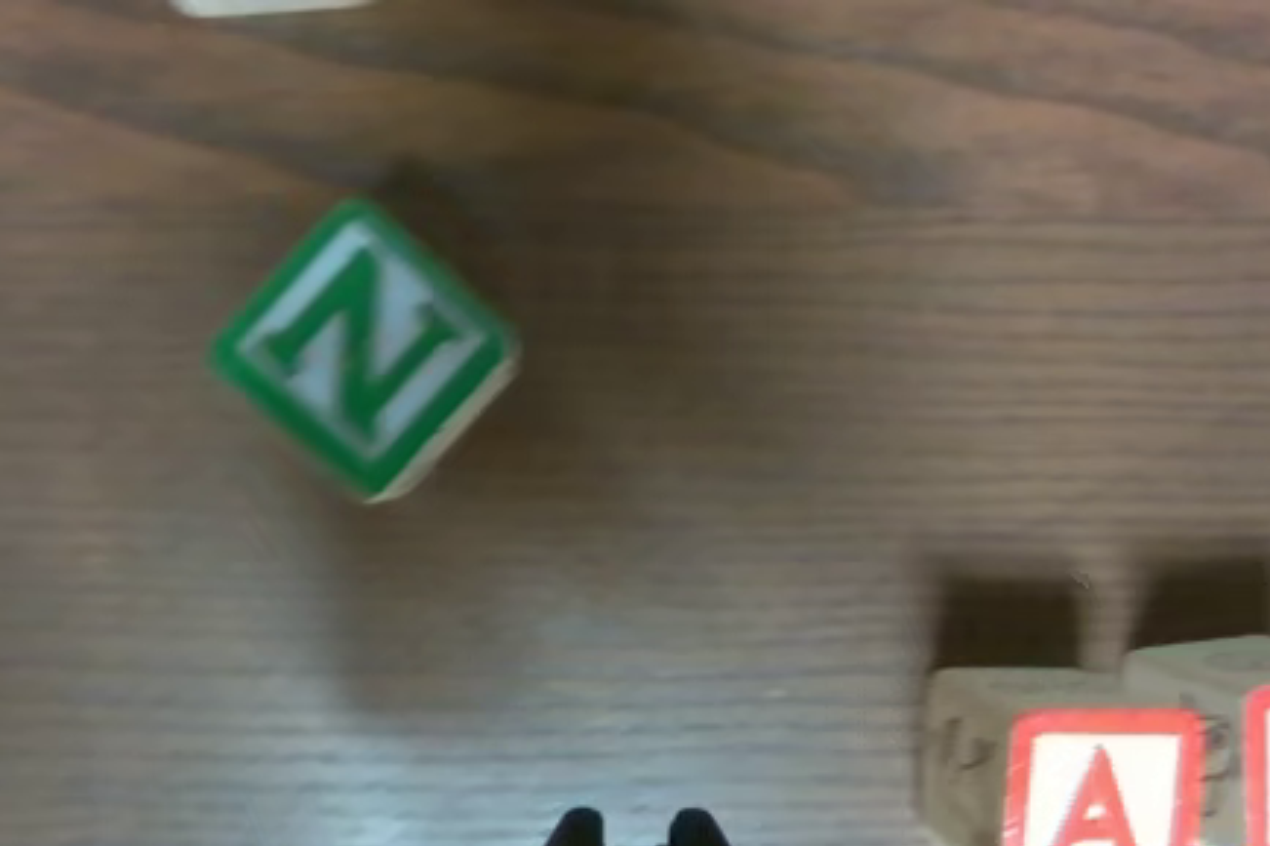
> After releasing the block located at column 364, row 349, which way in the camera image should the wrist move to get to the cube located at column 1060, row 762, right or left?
right
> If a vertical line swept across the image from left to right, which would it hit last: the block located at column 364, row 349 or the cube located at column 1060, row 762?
the cube
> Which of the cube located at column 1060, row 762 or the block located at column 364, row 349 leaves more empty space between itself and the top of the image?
the cube
